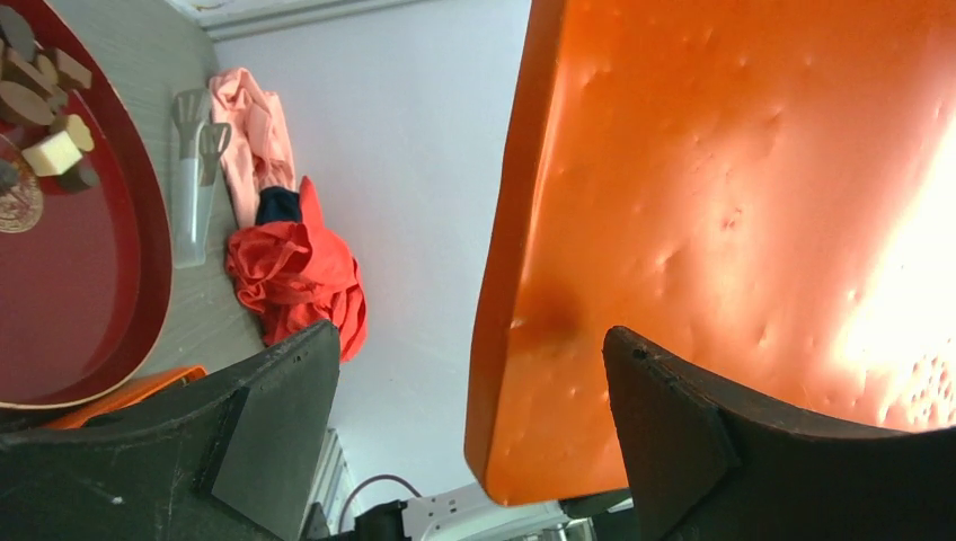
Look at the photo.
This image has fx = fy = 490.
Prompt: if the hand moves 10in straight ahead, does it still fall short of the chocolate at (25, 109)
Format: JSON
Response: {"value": false}

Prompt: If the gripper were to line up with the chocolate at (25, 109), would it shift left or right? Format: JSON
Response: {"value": "left"}

